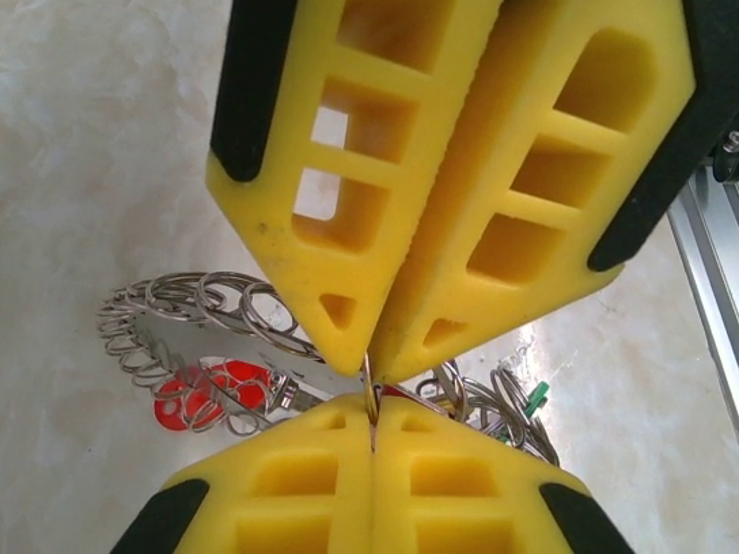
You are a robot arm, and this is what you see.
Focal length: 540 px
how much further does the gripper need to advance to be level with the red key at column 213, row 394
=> 9.7 cm in the pointing direction.
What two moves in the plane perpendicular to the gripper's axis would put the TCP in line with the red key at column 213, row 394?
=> Shift 6.5 cm to the left and 8.3 cm down.
